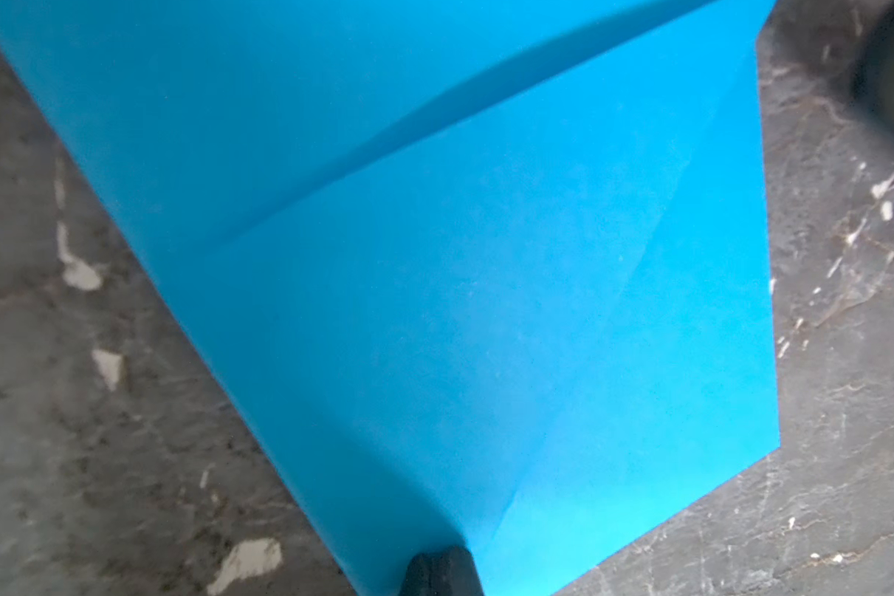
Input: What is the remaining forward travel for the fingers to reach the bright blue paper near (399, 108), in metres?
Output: 0.006 m.
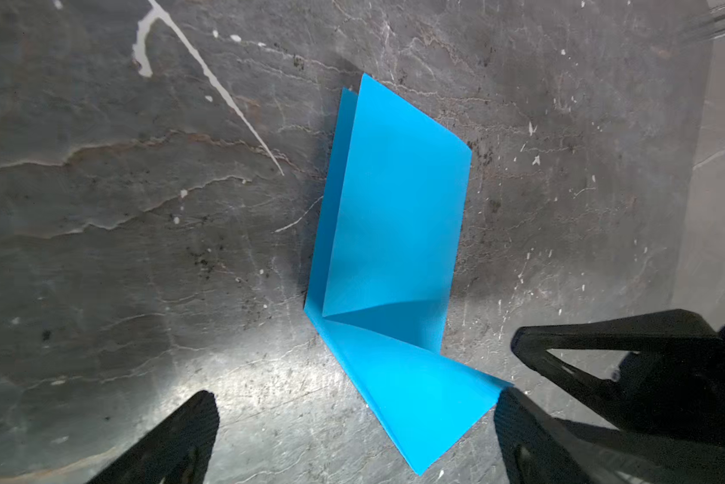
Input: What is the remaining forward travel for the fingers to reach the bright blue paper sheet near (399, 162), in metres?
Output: 0.081 m.
